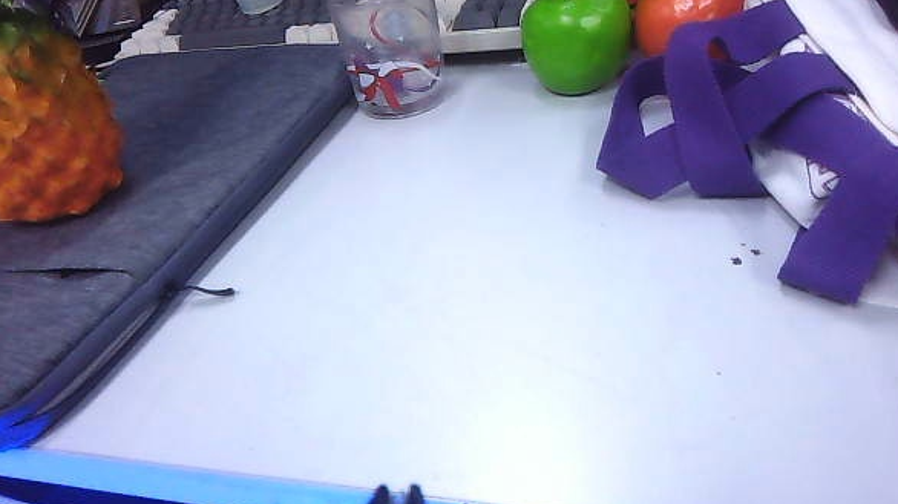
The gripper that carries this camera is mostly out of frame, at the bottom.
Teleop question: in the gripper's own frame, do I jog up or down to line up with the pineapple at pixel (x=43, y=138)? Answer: down
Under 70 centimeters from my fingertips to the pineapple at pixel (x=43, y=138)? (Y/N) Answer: Y
